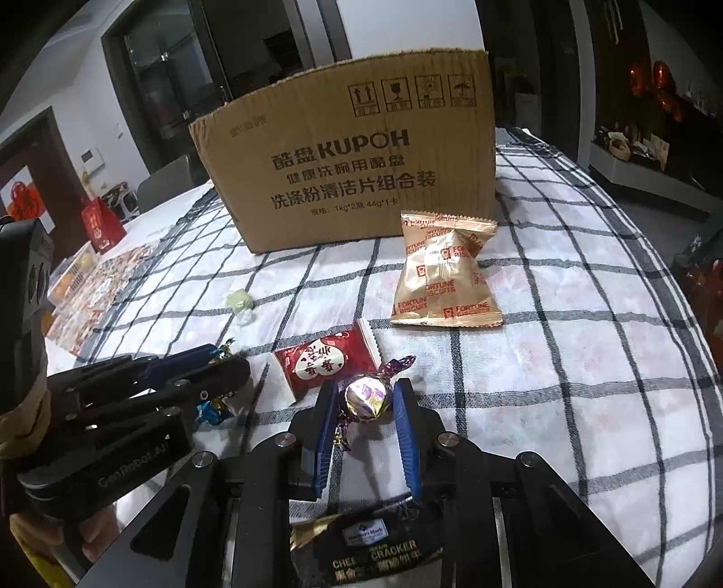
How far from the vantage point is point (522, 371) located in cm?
13.0

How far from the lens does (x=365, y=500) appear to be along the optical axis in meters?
0.106

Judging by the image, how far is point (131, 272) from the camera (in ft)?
1.193

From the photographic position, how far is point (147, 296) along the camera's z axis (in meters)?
0.282

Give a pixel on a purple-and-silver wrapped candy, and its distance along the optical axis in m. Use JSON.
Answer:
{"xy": [367, 398], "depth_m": 0.117}

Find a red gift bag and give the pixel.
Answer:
[97, 224]

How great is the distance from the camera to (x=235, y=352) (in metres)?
0.183

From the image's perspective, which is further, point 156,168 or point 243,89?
point 243,89

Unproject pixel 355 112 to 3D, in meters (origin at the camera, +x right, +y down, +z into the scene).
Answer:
(-0.007, -0.130, 0.148)

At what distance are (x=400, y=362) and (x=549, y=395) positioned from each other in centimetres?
8.2

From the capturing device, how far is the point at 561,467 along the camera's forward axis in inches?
3.59

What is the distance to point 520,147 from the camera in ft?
1.145

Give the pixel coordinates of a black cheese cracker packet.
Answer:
(375, 552)

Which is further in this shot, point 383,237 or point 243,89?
point 243,89

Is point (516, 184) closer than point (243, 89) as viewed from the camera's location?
Yes

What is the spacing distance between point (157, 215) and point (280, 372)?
770 mm

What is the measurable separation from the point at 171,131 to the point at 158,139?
0.480 ft

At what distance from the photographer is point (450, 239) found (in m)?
0.155

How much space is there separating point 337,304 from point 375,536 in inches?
5.73

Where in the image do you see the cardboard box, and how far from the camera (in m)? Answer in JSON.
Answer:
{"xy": [353, 168], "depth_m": 0.182}

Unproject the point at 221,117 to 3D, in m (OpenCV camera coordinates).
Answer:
(-0.107, -0.144, 0.148)
